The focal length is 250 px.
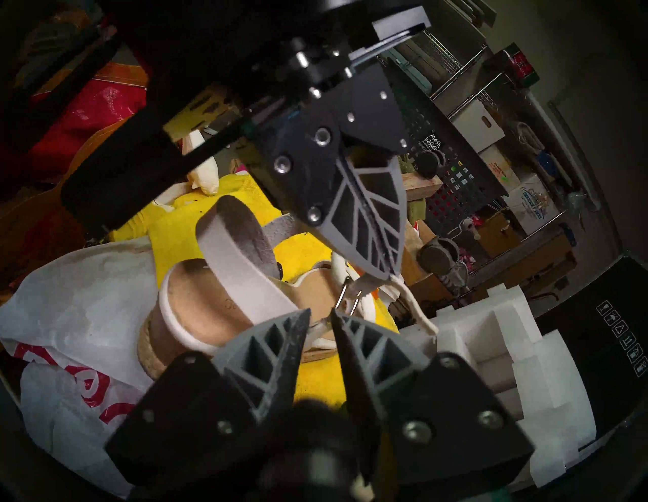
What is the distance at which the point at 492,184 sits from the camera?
0.625 m

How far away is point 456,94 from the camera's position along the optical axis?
186.3 cm

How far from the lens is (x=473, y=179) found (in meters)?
0.642

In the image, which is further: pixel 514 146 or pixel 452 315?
pixel 514 146

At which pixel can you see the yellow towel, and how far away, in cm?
[176,228], 20.0 cm

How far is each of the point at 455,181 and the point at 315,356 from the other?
2.156 ft

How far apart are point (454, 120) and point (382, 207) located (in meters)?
2.061

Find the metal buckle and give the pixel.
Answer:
(345, 298)

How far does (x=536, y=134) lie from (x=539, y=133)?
23 mm

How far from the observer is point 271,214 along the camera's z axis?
0.305 m

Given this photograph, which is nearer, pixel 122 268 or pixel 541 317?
pixel 122 268

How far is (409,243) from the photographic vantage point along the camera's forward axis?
35.7 cm

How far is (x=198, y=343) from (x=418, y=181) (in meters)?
0.449

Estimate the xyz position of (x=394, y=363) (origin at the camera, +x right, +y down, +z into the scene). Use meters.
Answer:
(0.024, 0.037, 0.074)

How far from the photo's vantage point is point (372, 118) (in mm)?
92

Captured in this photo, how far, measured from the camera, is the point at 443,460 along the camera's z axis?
0.130ft

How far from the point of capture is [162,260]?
173 mm

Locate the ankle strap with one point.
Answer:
[317, 332]

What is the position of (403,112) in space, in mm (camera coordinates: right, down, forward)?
(228, -363, 640)

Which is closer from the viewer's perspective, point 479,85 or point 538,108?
point 538,108
